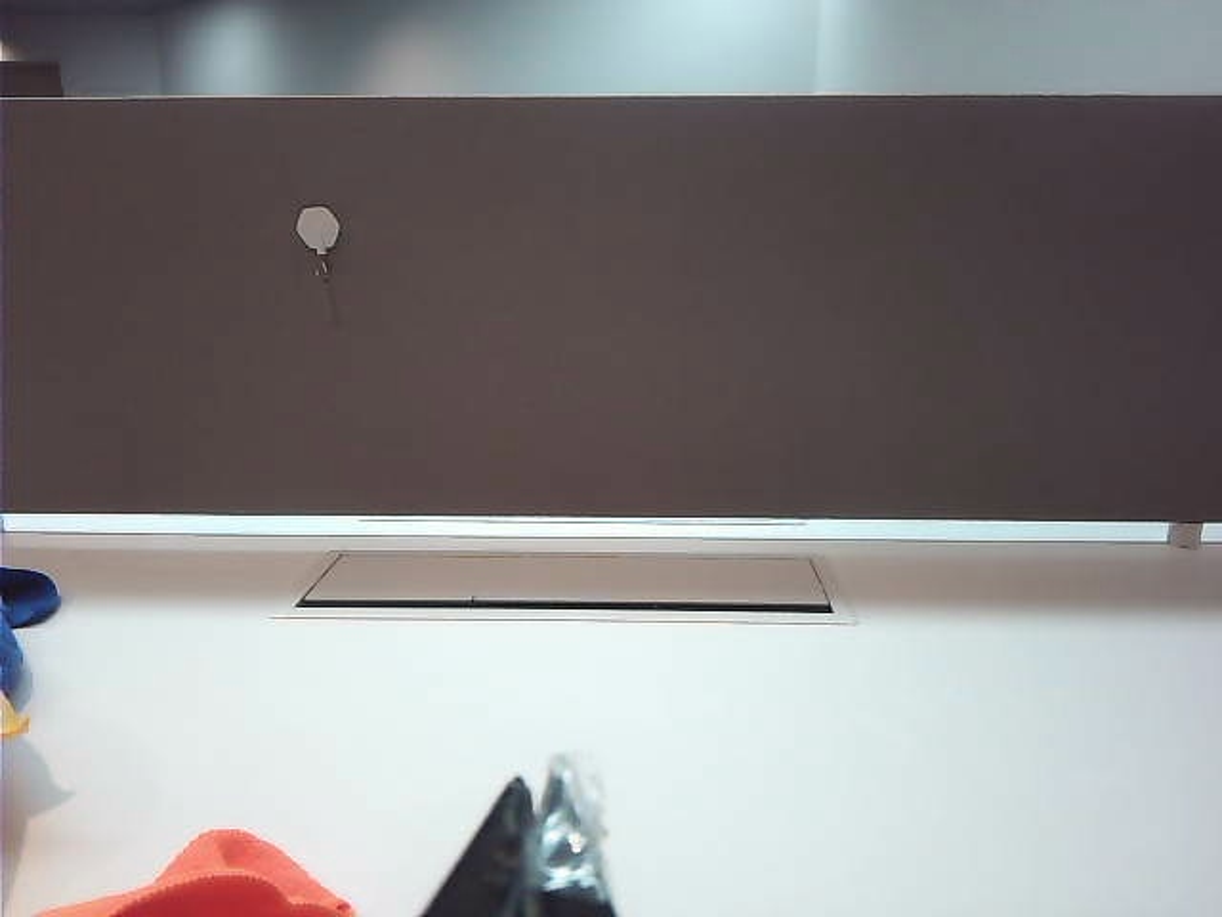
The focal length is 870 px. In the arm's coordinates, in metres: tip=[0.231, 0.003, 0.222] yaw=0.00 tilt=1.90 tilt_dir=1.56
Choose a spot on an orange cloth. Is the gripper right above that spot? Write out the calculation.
Orange cloth: at (231, 874)
Going straight down, the gripper lands: below the picture
Offset right in the picture ≈ -0.118 m
Offset up in the picture ≈ 0.152 m
Picture right, in the arm's axes = (cos(yaw), sin(yaw)) = (cos(0.00), sin(0.00)) = (1.000, 0.000)
Picture up, in the arm's axes = (-sin(yaw), cos(yaw)) = (0.000, 1.000)
Move = offset right × picture right + offset up × picture up = -0.118 × (1.000, 0.000) + 0.152 × (0.000, 1.000) = (-0.118, 0.152) m
New position = tip + move = (0.231, 0.003) + (-0.118, 0.152) = (0.113, 0.155) m
Length of the move = √((-0.118)² + 0.152²) = 0.192 m
Lined up (within 0.02 m)? 0.192 ≥ 0.02, so no
